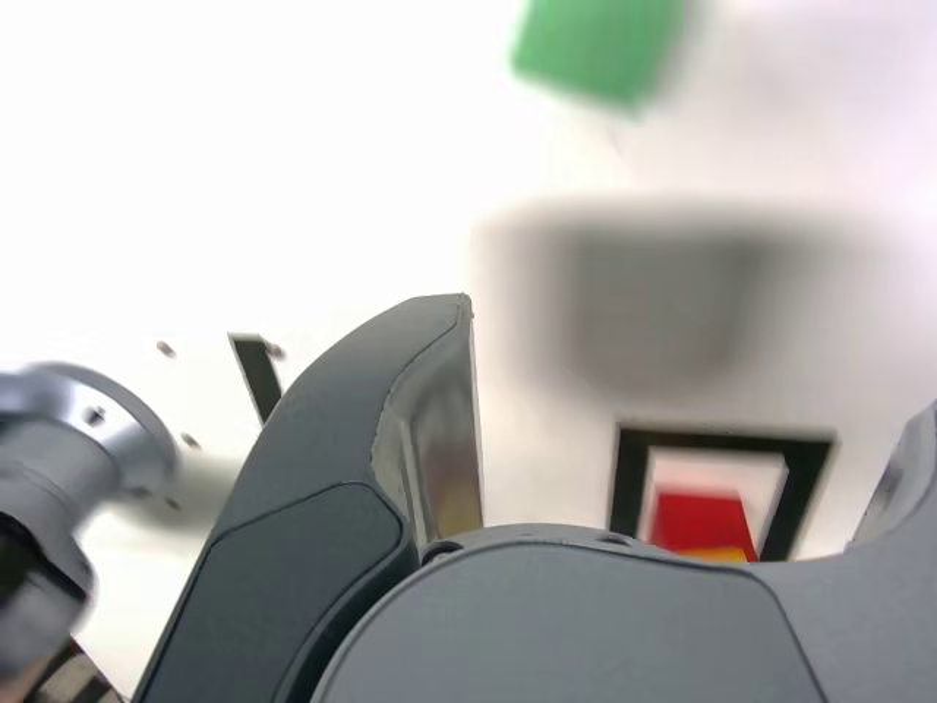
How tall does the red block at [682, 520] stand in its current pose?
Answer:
About 1.2 inches
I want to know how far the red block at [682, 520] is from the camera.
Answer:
About 10.7 inches
